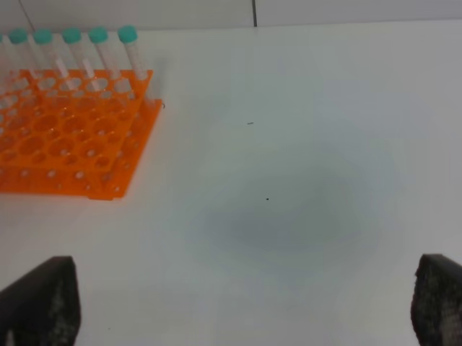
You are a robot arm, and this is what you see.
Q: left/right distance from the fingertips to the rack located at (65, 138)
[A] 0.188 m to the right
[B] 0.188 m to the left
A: B
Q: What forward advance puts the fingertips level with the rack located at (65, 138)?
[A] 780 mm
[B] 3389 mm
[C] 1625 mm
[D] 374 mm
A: D
